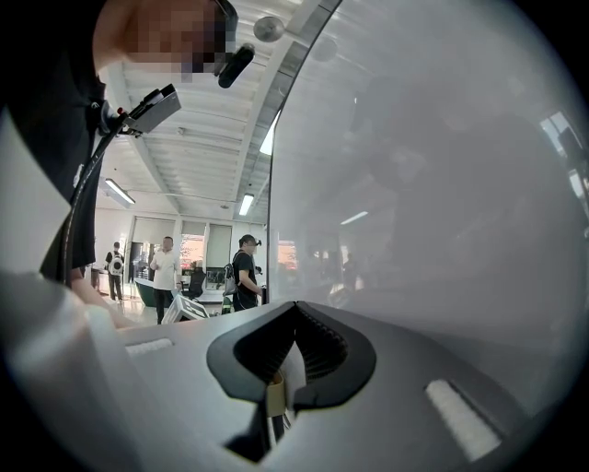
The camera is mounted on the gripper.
**Question:** Camera-to-spot at pixel <303, 219> range in metres? Answer in a sentence.
**Answer:** The spot at pixel <303, 219> sits about 0.20 meters away.

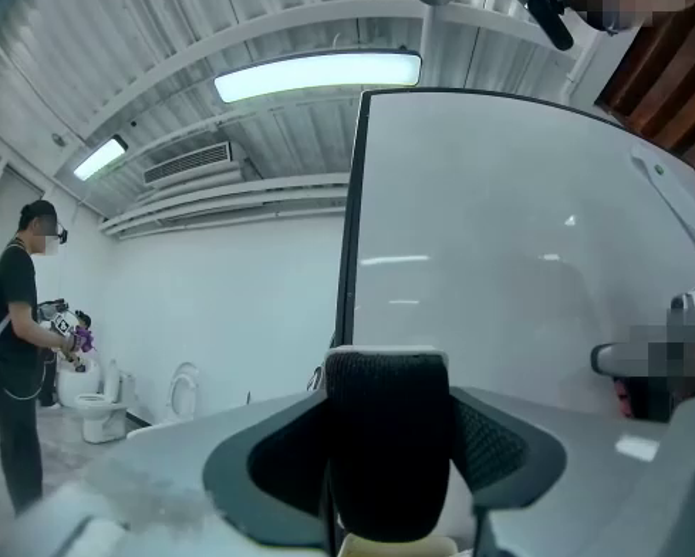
**Question:** Camera-to-eraser at pixel <388, 439> range in metres? Answer in a sentence.
**Answer:** The eraser at pixel <388, 439> sits about 0.09 meters away.

